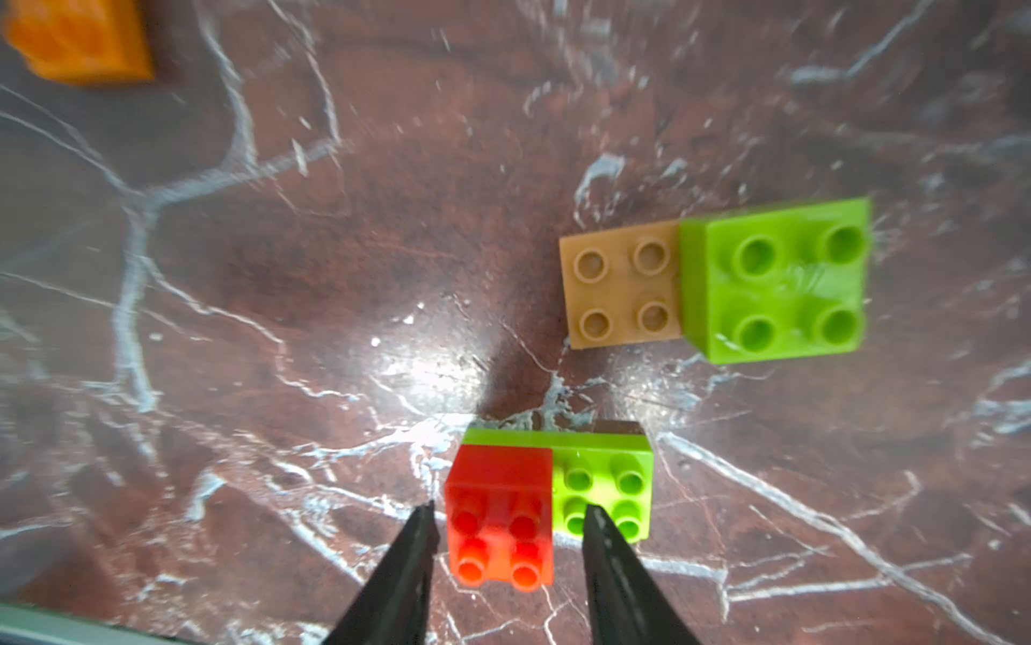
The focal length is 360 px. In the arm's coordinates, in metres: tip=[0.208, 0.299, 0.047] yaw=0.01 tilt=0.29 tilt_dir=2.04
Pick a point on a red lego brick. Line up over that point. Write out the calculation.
Red lego brick: pixel (498, 514)
Going straight down, the gripper lands at: (512, 503)
Offset right in the picture ≈ -0.004 m
Offset up in the picture ≈ -0.004 m
Picture right, in the arm's axes = (cos(yaw), sin(yaw)) = (cos(0.01), sin(0.01)) = (1.000, 0.010)
Picture up, in the arm's axes = (-sin(yaw), cos(yaw)) = (-0.010, 1.000)
Move = offset right × picture right + offset up × picture up = -0.004 × (1.000, 0.010) + (-0.004) × (-0.010, 1.000) = (-0.004, -0.004) m
New position = tip + move = (0.208, 0.299) + (-0.004, -0.004) = (0.204, 0.295) m
Distance to move = √((-0.004)² + (-0.004)²) = 0.006 m
Lined up to begin with (within 0.02 m)? 0.006 < 0.02, so yes
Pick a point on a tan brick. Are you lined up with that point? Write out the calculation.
Tan brick: pixel (619, 285)
Going straight down, the gripper lands at: (512, 503)
Offset right in the picture ≈ 0.029 m
Offset up in the picture ≈ 0.057 m
Picture right, in the arm's axes = (cos(yaw), sin(yaw)) = (cos(0.01), sin(0.01)) = (1.000, 0.010)
Picture up, in the arm's axes = (-sin(yaw), cos(yaw)) = (-0.010, 1.000)
Move = offset right × picture right + offset up × picture up = 0.029 × (1.000, 0.010) + 0.057 × (-0.010, 1.000) = (0.028, 0.057) m
New position = tip + move = (0.208, 0.299) + (0.028, 0.057) = (0.236, 0.356) m
Distance to move = √(0.028² + 0.057²) = 0.064 m
Lined up (within 0.02 m)? 0.064 ≥ 0.02, so no
